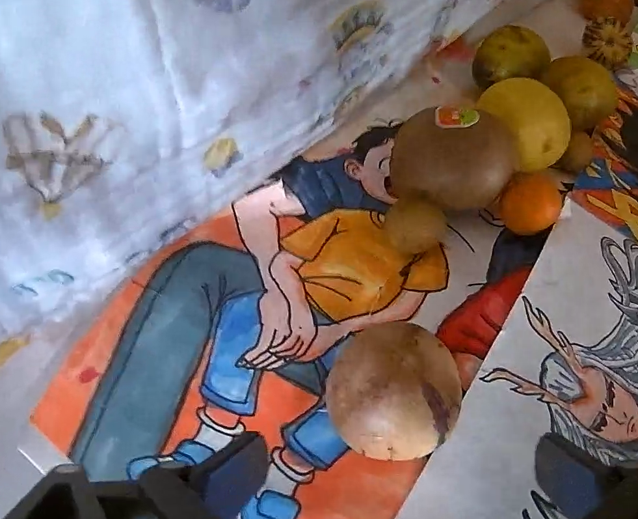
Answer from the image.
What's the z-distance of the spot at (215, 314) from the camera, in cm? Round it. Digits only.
20
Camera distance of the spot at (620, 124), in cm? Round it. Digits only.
30
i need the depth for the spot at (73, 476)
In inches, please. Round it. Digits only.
3
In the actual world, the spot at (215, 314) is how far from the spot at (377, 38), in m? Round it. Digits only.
0.14
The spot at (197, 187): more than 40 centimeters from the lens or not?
No
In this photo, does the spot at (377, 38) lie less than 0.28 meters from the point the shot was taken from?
Yes
